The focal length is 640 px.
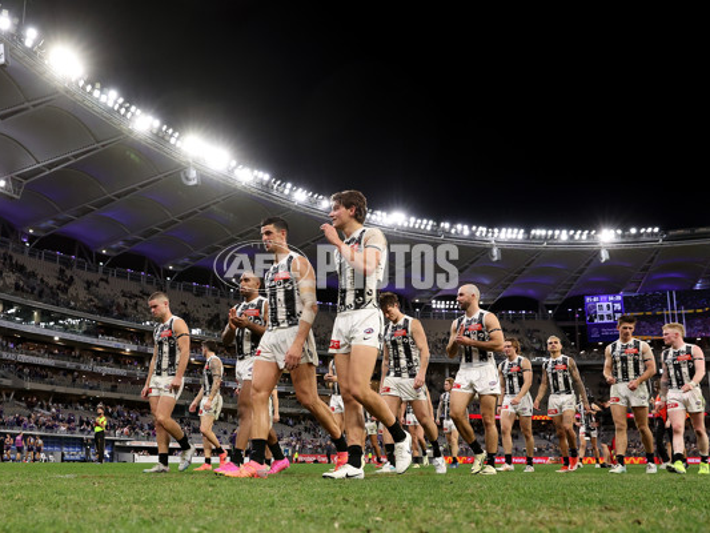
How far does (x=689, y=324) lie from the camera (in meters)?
58.2

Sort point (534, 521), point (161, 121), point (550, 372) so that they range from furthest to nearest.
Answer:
point (161, 121) > point (550, 372) > point (534, 521)

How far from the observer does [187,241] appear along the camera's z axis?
50.6 meters

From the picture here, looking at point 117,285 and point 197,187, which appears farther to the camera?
point 117,285

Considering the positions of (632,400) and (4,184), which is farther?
(4,184)

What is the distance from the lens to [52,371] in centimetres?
4539

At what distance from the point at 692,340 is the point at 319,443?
124ft

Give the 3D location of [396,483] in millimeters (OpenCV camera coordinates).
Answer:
(386, 2028, 6024)

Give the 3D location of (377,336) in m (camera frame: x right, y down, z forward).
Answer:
(0.23, 0.72, 6.59)

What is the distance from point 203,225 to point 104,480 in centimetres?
4256

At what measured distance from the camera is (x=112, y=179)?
131 feet

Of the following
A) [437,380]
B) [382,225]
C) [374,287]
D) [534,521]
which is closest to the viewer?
[534,521]

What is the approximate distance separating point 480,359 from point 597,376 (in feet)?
186

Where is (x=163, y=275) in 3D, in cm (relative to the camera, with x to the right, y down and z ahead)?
(-1672, 75, 5549)

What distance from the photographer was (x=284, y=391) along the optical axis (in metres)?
54.2

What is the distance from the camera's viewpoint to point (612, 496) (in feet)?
15.6

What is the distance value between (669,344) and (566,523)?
9.08 m

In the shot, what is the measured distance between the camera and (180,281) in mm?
56428

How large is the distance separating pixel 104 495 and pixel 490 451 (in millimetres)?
6394

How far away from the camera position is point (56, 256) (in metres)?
48.1

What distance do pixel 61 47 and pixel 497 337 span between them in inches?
1134

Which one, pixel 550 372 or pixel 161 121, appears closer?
pixel 550 372

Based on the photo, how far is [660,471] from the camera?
11.8 meters
